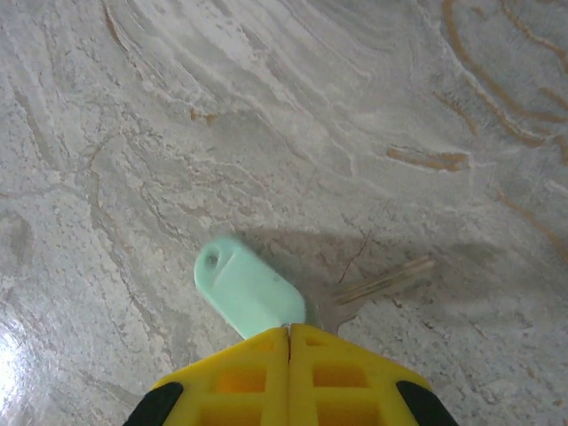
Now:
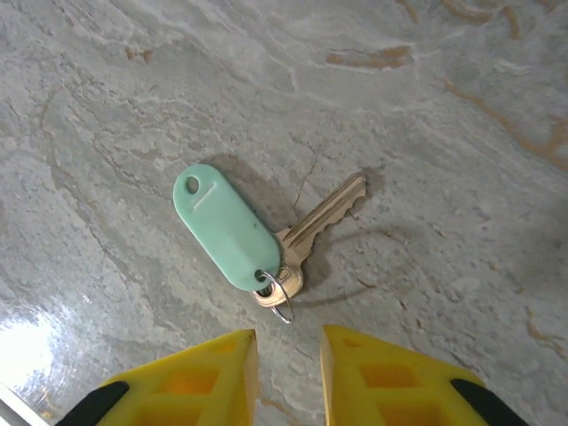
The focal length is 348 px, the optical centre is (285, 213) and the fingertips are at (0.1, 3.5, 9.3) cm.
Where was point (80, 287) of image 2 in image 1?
[97, 331]
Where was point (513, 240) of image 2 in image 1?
[553, 350]
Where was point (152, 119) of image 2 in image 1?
[205, 178]
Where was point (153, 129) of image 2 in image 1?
[205, 187]
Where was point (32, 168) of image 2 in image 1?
[71, 204]
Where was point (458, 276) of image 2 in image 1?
[496, 378]
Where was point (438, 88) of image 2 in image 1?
[491, 196]
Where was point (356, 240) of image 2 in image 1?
[396, 327]
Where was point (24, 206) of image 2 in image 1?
[55, 240]
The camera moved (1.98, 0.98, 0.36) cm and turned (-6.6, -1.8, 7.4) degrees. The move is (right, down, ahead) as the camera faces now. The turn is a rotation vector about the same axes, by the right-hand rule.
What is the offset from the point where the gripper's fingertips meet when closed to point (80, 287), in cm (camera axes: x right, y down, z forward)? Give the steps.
Same point in image 1: (97, 331)
Lens distortion: small
Without the rotation = (97, 331) rotated by (6.6, 1.8, -7.4) degrees = (130, 308)
Shift in x = 130 - 80 = 50 px
Pixels from centre = 130 - 285 = -155 px
Depth = (focal length * move right - pixels from centre * move ahead) / shift = (348 * 1.98 - (-155) * 0.36) / 50 = (689.04 - (-55.8)) / 50 = 744.84 / 50 = 14.9 cm
Right of the camera = (x - centre x) * depth / focal length = (80 - 285) * 14.9 / 348 = -8.8 cm
Down from the camera = (y - centre y) * depth / focal length = (287 - 213) * 14.9 / 348 = 3.2 cm
From the fingertips = (right, down, depth) - fingertips = (-8.8, 3.2, 14.9) - (0.1, 3.5, 9.3) = (-8.9, -0.3, 5.6) cm
Is that point where the fingertips would close? no
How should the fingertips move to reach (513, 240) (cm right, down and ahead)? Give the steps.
Same point in image 1: (553, 350)
Lens distortion: small
Without the rotation = (553, 350) rotated by (6.6, 1.8, -7.4) degrees = (575, 273)
Shift in x = 575 - 513 = 62 px
Pixels from centre = 575 - 285 = 290 px
Depth = (focal length * move right - pixels from centre * move ahead) / shift = (348 * 1.98 - 290 * 0.36) / 62 = (689.04 - 104.4) / 62 = 584.64 / 62 = 9.4 cm
Right of the camera = (x - centre x) * depth / focal length = (513 - 285) * 9.4 / 348 = 6.2 cm
Down from the camera = (y - centre y) * depth / focal length = (240 - 213) * 9.4 / 348 = 0.7 cm
From the fingertips = (right, down, depth) - fingertips = (6.2, 0.7, 9.4) - (0.1, 3.5, 9.3) = (6.1, -2.8, 0.1) cm
Is that point where the fingertips would close? no
